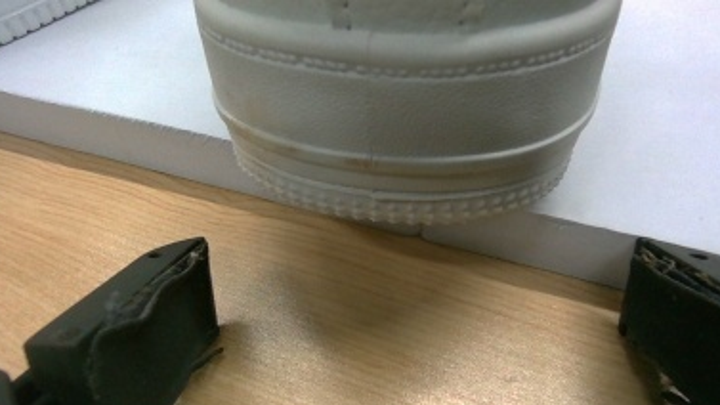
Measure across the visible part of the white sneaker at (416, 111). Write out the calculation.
Physical size ≈ 6.8 cm
Endpoints: (220, 111), (591, 111)
Size in pixels = 591 - 220 = 371 px
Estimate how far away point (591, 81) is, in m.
0.072
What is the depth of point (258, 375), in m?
0.091
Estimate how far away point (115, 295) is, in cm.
6.4
